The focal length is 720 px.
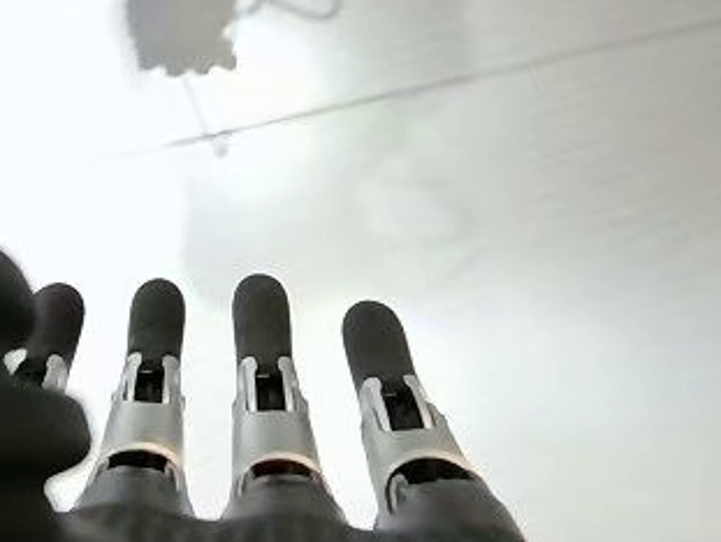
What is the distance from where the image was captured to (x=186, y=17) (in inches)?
23.07

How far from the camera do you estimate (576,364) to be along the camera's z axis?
0.770m

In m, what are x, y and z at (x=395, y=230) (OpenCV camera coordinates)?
(0.030, -0.038, 0.689)

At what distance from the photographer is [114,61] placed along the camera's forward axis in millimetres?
580

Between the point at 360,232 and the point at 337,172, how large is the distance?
0.197 feet

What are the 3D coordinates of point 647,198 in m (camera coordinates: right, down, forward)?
(0.247, -0.072, 0.740)

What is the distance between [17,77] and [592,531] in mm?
687

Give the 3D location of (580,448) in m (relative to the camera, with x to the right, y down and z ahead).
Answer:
(0.193, 0.158, 0.794)

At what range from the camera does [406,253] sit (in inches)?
27.47

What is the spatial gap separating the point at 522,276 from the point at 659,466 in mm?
231

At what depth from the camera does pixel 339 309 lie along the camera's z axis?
69.6cm

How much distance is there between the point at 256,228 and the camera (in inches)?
25.79

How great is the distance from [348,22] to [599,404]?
0.428 m

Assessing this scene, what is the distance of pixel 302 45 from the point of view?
2.031 ft

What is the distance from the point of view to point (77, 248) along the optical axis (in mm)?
618

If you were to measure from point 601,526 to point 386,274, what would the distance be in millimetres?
325

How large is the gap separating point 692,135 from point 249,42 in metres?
0.402

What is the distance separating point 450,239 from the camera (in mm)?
705
